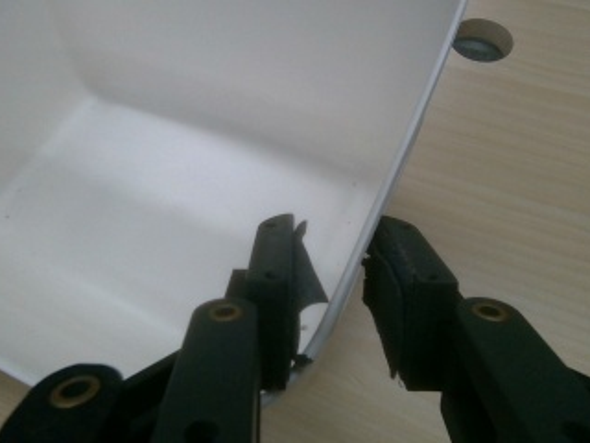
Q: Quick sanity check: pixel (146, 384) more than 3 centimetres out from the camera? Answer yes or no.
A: yes
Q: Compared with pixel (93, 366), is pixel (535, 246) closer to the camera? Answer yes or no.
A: no
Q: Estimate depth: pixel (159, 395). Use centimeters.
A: 6.5 centimetres from the camera.
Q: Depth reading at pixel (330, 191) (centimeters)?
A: 25.8 centimetres, roughly.
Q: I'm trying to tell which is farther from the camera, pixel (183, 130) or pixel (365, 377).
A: That would be pixel (183, 130).
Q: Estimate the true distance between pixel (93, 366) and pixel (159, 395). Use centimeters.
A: Around 1.1 centimetres, point to point.
